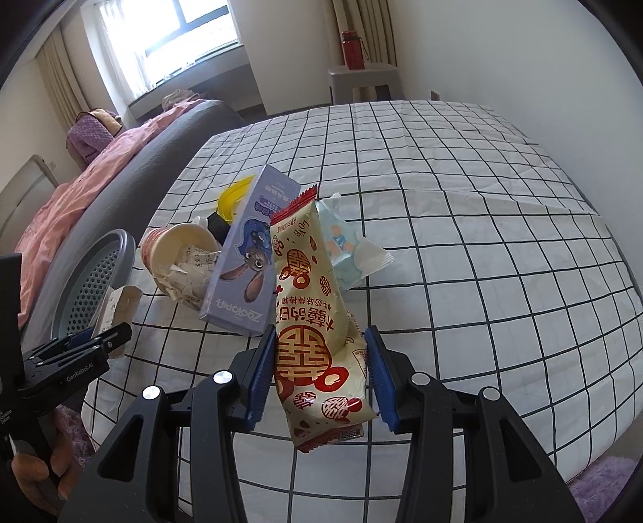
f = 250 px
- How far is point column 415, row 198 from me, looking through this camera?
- The depth is 24.2 cm.
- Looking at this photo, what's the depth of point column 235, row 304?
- It's 16.0 cm away.
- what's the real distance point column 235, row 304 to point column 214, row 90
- About 257.0 cm, straight-line.
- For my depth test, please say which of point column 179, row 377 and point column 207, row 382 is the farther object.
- Point column 179, row 377, it's more distant.
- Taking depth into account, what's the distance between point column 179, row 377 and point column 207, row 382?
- Just about 14.4 cm.
